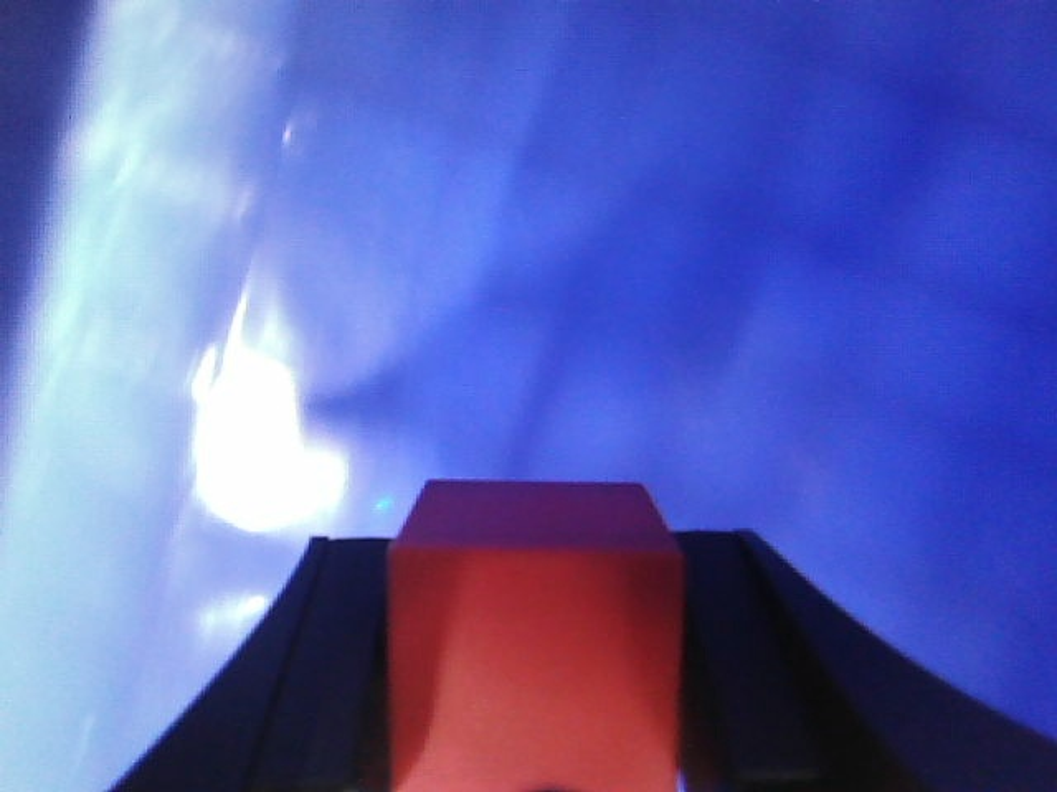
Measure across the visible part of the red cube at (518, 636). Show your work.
Physical size ≈ 3.3 cm
Opposite edges: (388, 636), (682, 636)
Size in the image = 682 - 388 = 294 px
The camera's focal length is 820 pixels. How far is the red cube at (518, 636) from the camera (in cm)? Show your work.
Depth = focal length · physical size / size in the image = 820 · 3.3 / 294 = 9.2 cm
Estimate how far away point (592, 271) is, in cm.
17.4
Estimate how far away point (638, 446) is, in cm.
17.9
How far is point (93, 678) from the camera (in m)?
0.170
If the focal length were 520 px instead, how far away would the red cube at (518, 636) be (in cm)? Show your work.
Depth = focal length · physical size / size in the image = 520 · 3.3 / 294 = 5.8 cm
